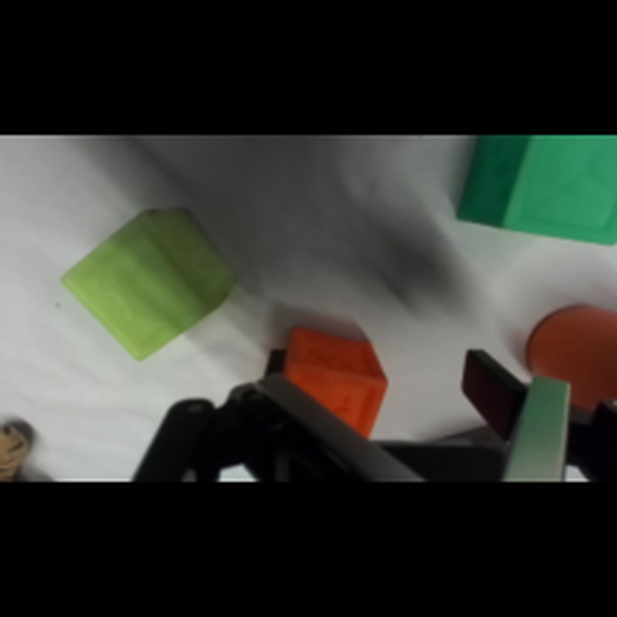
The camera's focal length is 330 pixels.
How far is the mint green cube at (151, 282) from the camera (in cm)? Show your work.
Actual size ≈ 5.4 cm
Endpoints: (116, 237), (189, 330)
Size in pixels = sqrt((189 - 116)^2 + (330 - 237)^2) = 118 px
Distance = focal length * actual size / size in pixels = 330 * 5.4 / 118 = 15.1 cm
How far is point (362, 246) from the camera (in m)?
0.204
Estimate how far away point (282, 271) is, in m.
0.209
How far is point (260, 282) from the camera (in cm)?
21.1
